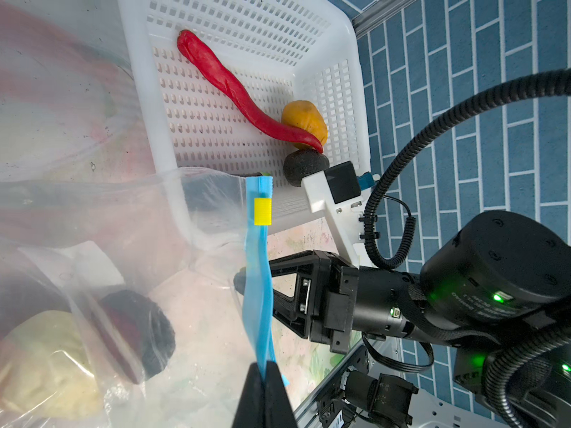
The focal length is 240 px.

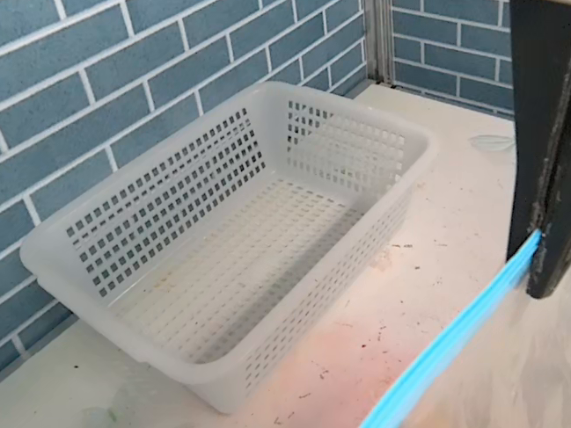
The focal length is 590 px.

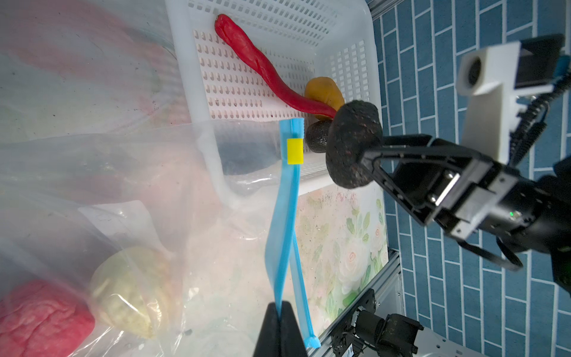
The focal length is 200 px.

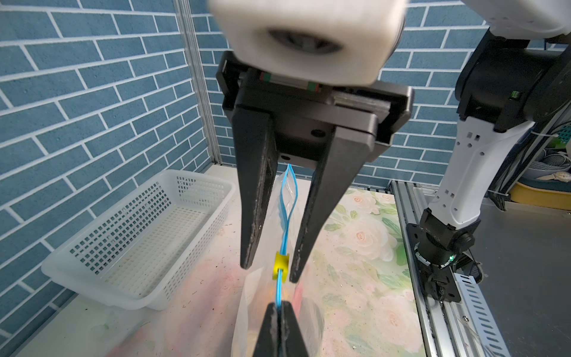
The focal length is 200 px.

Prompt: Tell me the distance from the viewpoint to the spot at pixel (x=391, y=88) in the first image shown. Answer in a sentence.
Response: The distance between the lens and the spot at pixel (x=391, y=88) in the first image shown is 67.2 centimeters.

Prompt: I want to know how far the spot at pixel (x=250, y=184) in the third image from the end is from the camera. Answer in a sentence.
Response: In camera coordinates, the spot at pixel (x=250, y=184) in the third image from the end has a depth of 73.2 centimeters.

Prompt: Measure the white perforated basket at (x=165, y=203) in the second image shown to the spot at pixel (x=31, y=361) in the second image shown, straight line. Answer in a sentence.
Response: The distance from the white perforated basket at (x=165, y=203) in the second image shown to the spot at pixel (x=31, y=361) in the second image shown is 18.9 centimeters.

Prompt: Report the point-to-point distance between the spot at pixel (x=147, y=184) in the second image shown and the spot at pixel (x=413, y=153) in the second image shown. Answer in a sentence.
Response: The segment joining the spot at pixel (x=147, y=184) in the second image shown and the spot at pixel (x=413, y=153) in the second image shown has a length of 28.2 centimeters.

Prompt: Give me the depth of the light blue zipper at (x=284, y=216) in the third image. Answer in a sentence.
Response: The light blue zipper at (x=284, y=216) in the third image is at a depth of 8.4 centimeters.

